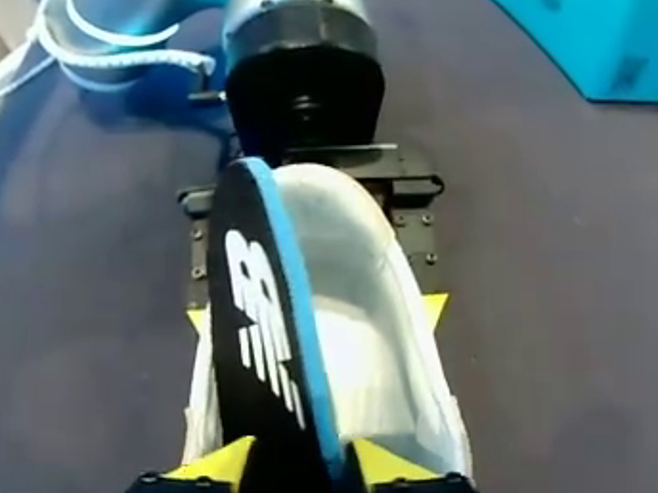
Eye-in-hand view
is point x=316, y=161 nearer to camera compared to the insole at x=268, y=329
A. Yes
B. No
B
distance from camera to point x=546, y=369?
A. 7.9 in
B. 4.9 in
A
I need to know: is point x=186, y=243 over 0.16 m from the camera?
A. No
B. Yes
B
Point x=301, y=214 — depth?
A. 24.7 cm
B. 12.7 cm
B
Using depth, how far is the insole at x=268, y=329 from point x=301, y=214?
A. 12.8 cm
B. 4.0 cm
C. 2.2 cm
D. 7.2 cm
B
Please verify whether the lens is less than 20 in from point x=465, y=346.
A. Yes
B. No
A
